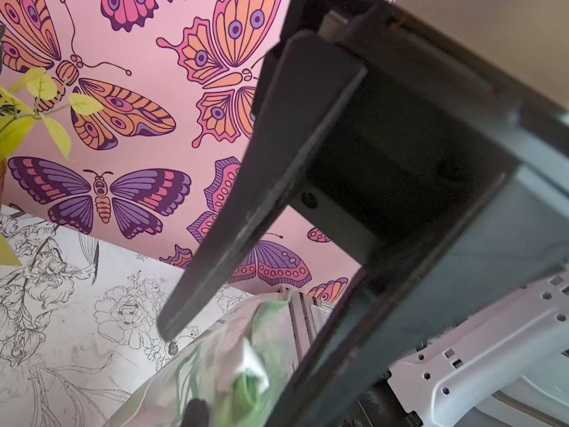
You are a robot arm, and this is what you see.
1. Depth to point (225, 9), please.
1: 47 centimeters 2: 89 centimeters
1
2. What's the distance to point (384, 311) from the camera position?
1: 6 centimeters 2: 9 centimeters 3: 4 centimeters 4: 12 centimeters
2
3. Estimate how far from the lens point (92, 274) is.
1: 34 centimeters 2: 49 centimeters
2
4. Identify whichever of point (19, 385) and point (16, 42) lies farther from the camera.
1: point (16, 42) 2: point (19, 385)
1
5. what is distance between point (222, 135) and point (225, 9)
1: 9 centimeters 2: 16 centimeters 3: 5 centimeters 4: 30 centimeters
2
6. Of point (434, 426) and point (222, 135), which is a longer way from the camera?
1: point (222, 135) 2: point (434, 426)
1
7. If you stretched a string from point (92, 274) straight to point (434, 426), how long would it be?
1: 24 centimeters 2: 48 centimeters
2
